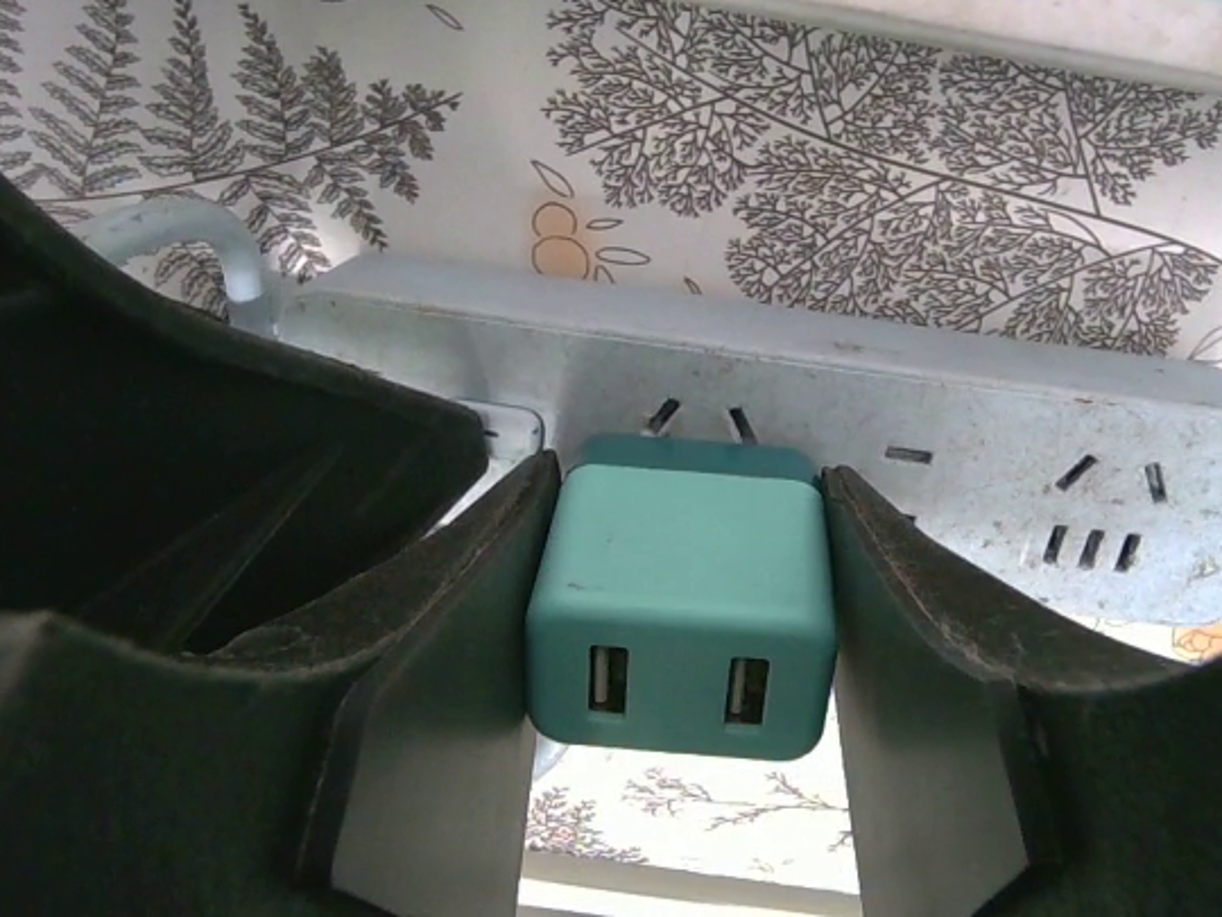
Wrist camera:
The distance between the camera and the teal plug near (x=682, y=612) comes out to 4.4 in.
Edge to edge, the teal plug near (x=682, y=612) spans 1.5 in.
The white power strip near (x=1119, y=485) appears at a camera distance of 5.9 in.
